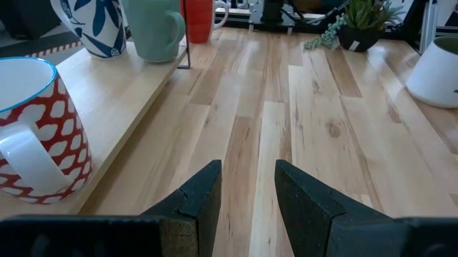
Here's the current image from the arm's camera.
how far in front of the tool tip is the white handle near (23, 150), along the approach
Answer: approximately 2.5 cm
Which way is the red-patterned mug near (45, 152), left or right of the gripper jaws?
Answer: left
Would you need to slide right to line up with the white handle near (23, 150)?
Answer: nope
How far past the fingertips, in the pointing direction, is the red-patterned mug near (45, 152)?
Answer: approximately 3.1 cm
